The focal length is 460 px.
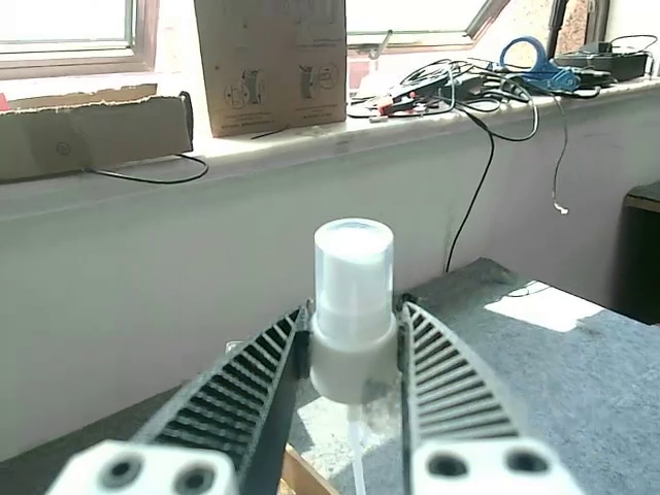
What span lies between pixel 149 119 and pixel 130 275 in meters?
0.166

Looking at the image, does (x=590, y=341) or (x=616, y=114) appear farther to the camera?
(x=616, y=114)

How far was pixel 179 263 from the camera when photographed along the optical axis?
0.491 meters

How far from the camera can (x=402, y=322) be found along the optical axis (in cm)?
12.3

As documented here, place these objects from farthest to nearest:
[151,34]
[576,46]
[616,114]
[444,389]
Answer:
1. [576,46]
2. [616,114]
3. [151,34]
4. [444,389]

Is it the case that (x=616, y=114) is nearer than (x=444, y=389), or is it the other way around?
(x=444, y=389)

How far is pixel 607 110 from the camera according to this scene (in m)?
0.871

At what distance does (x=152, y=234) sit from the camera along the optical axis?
464 millimetres

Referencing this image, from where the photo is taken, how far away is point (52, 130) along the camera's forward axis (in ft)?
1.159

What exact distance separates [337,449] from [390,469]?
5.3cm

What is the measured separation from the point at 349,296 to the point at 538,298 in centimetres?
63.9

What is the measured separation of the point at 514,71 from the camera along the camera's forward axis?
765 mm

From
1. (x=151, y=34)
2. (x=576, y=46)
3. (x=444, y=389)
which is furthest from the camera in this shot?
(x=576, y=46)

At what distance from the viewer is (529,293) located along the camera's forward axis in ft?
2.269

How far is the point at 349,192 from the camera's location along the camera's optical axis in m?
0.595

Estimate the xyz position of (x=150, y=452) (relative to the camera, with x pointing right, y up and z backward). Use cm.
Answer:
(-3.0, -3.4, -7.8)

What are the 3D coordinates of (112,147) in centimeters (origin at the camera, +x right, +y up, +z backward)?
(-17.5, 8.0, -37.8)

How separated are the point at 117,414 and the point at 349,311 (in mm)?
477

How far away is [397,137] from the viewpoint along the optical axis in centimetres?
58.2

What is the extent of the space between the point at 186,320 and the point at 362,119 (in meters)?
0.330

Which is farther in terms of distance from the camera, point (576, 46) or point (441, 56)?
point (441, 56)

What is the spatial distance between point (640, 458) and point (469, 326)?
241mm

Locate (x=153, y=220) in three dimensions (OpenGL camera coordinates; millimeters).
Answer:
(-174, 26, -461)
